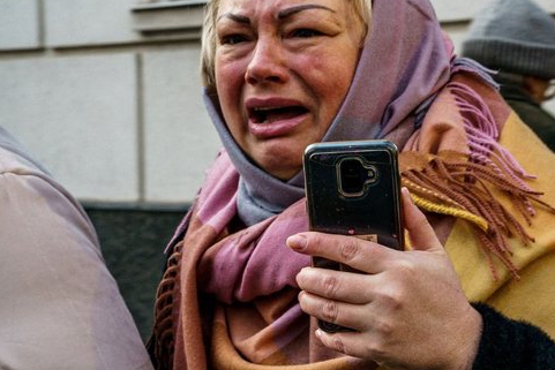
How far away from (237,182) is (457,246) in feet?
1.51

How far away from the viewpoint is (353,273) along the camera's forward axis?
1.45 m

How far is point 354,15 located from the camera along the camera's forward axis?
6.26 ft

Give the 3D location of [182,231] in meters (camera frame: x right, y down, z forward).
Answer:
(-0.15, 0.07, 2.19)

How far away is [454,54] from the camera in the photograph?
208cm

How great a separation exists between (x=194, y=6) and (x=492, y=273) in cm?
532

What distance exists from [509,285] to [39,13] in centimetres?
623

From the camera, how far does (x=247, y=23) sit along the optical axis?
1.91 m

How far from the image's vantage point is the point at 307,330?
184 cm

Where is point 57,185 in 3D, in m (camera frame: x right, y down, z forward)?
(-0.31, 0.00, 2.02)

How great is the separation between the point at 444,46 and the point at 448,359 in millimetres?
690

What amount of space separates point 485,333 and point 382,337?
0.47 feet

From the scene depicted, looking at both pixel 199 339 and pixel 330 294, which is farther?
pixel 199 339

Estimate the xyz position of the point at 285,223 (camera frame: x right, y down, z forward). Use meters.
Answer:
(0.01, 0.05, 1.87)

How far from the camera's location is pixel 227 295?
1932mm

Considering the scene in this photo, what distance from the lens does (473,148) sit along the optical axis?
72.8 inches

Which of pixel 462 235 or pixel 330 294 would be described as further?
pixel 462 235

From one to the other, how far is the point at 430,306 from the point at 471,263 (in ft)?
0.99

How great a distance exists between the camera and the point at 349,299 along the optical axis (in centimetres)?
144

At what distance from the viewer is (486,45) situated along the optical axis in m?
4.72
